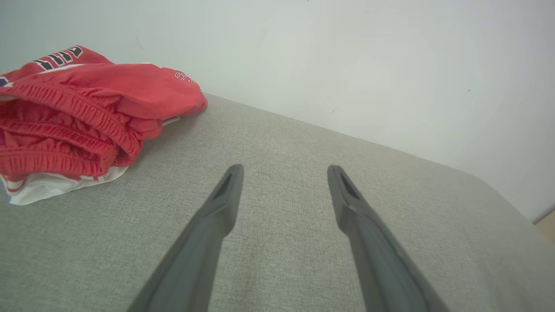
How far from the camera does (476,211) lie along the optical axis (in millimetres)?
376

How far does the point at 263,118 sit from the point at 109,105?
278 millimetres

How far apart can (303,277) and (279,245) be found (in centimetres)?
3.7

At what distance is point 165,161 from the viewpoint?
0.25m

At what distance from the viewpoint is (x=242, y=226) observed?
21.4cm

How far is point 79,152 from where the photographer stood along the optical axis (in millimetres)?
177

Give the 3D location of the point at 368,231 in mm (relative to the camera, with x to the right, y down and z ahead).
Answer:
(31, 23, 73)

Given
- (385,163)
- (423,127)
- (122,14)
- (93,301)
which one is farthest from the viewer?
(423,127)

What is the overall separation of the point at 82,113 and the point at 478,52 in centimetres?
90.0

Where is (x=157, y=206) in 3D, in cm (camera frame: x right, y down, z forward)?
(-12.0, 4.1, 20.5)

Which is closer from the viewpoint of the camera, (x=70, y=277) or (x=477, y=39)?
(x=70, y=277)

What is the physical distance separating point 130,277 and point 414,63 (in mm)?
779

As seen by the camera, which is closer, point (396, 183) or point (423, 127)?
point (396, 183)

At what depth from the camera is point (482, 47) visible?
0.57 metres

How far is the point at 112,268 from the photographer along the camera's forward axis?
0.16 meters

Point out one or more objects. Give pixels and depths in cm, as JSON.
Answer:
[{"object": "garment", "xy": [74, 112], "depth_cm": 16.0}]

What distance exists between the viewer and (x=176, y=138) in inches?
11.29

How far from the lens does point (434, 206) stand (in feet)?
1.14
